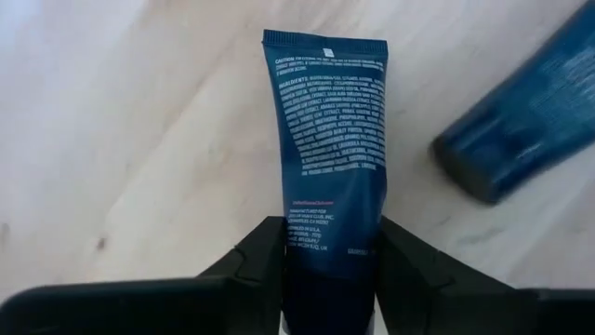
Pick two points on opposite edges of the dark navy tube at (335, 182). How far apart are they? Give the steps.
Actual size ≈ 3.1 cm
Edge pixels: (282, 182), (386, 182)
Size in the image = 386 − 282 = 104 px
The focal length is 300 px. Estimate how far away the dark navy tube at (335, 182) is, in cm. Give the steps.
Distance from the camera = focal length × actual size / size in the image = 300 × 3.1 / 104 = 8.9 cm
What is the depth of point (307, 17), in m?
0.123
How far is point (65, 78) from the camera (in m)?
0.137
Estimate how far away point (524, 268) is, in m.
0.106
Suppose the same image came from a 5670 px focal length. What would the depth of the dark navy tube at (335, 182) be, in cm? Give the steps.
Distance from the camera = focal length × actual size / size in the image = 5670 × 3.1 / 104 = 169.0 cm
